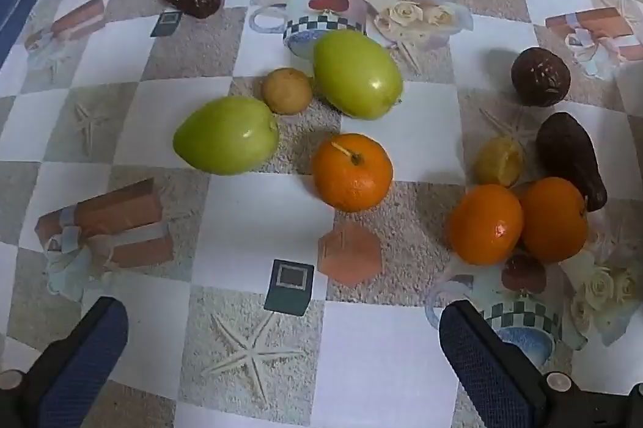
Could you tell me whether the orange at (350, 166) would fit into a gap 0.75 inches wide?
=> No.
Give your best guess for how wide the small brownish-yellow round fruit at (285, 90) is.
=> 1 inch.
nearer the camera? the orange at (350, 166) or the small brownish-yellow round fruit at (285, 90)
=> The orange.
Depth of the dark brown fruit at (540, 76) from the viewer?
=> 6 inches.
